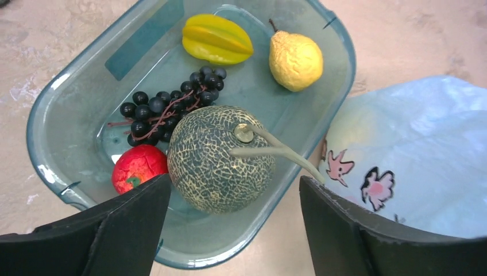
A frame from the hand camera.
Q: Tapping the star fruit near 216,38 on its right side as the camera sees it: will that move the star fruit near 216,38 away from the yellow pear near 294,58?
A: yes
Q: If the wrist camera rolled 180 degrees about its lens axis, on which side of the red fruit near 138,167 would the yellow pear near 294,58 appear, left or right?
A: left
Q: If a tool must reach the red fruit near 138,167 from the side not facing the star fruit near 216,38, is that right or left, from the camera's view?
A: left
